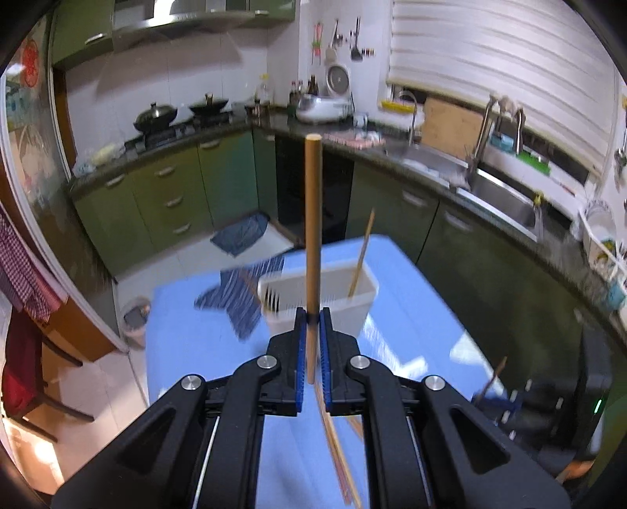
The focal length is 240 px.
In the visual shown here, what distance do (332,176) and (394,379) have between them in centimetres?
113.5

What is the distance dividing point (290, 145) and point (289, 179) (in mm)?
233

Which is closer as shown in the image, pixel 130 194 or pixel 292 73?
pixel 130 194

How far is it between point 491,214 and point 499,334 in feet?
1.574

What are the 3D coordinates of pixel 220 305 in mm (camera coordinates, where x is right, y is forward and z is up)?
(-184, 460, -99)

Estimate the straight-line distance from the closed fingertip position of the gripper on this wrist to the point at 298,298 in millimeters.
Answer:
201

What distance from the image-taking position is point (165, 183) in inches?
49.86

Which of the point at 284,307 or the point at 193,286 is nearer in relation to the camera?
the point at 284,307

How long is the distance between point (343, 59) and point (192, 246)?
1765mm

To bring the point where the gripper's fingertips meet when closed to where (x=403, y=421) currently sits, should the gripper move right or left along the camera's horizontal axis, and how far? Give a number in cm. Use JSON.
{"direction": "right", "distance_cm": 2.5}

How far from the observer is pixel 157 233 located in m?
1.420

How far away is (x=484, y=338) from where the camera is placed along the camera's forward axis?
2.538 feet

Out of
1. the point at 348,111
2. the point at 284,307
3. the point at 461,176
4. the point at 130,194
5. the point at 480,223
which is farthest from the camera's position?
the point at 348,111

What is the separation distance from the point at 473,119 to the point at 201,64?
1951mm

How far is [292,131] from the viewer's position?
119.0 centimetres

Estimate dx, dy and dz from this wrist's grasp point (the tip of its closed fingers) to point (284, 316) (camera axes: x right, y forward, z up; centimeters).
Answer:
(-3.0, 13.7, -3.4)

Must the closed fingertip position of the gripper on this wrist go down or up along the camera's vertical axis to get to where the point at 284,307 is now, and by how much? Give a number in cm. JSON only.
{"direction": "down", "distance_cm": 3.6}

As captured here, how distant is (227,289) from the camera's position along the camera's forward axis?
0.491 meters

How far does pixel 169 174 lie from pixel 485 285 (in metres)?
1.727

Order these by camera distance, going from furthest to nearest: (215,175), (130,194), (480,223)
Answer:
(215,175) → (130,194) → (480,223)

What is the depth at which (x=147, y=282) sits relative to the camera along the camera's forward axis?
55.21 inches

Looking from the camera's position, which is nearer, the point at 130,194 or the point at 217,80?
the point at 130,194

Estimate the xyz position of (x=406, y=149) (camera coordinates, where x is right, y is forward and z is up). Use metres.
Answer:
(0.464, 1.026, 0.520)

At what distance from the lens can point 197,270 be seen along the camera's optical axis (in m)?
1.516

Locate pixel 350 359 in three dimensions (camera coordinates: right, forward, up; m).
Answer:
(0.014, 0.081, -0.037)

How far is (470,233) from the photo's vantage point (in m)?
0.690

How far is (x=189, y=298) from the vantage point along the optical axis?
0.469m
